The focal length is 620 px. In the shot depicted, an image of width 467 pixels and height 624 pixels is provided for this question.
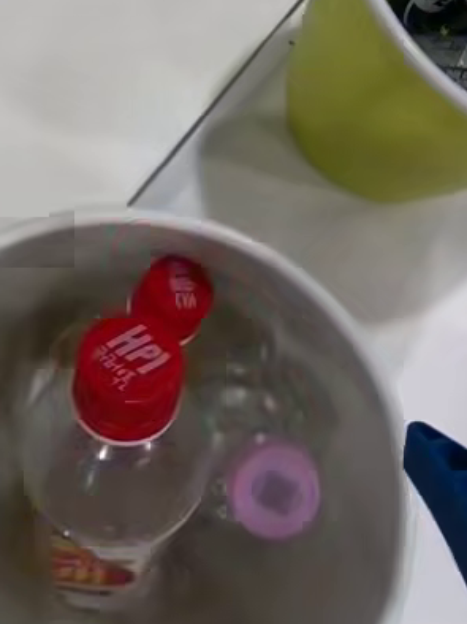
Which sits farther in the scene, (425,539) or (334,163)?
(425,539)

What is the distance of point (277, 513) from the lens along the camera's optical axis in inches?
7.61

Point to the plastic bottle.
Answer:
(122, 458)

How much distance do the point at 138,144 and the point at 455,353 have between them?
0.27 metres

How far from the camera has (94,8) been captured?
16.42 inches

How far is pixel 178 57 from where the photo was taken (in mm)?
425

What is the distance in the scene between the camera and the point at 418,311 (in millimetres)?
461

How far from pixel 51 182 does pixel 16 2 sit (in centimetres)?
13.2

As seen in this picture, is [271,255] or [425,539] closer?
[271,255]

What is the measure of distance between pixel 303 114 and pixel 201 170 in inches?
3.51

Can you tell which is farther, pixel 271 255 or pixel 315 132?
pixel 315 132

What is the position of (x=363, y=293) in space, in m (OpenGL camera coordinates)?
(0.092, 0.014, -0.455)

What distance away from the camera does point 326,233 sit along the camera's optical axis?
0.45 m

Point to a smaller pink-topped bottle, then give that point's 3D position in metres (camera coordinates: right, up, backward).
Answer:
(274, 490), at (0.012, -0.054, -0.194)

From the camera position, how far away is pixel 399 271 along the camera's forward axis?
0.46 meters

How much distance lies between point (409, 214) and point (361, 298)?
0.07 meters

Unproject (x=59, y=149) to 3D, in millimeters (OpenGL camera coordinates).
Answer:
(-121, 113, -417)

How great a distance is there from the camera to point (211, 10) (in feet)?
1.39

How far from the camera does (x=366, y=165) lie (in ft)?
1.16
